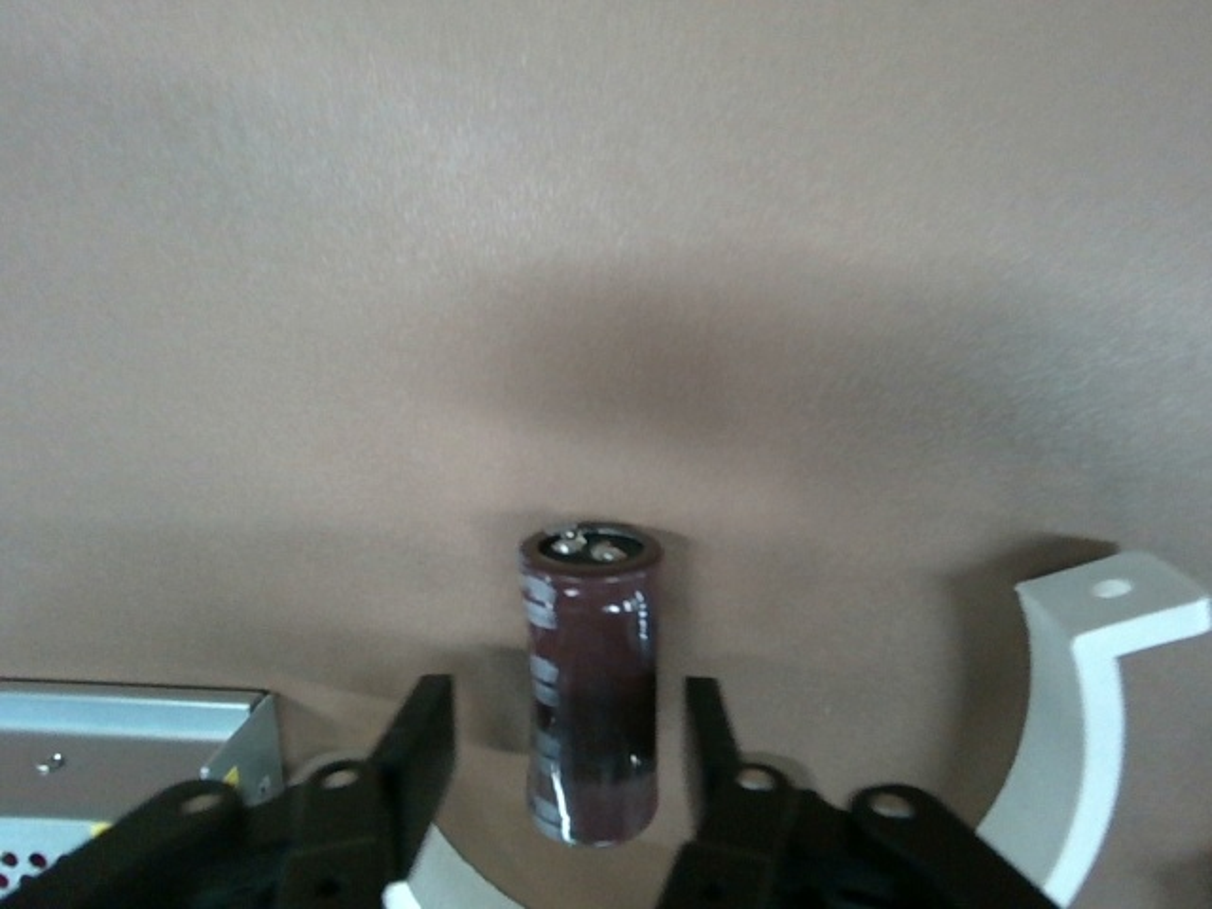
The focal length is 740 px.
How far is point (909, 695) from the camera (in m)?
0.167
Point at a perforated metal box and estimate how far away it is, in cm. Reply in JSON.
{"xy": [86, 748], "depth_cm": 16.3}
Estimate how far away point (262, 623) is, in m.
0.172
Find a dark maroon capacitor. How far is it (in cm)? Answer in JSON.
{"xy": [591, 569], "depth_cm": 14.0}
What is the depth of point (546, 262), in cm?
14.8
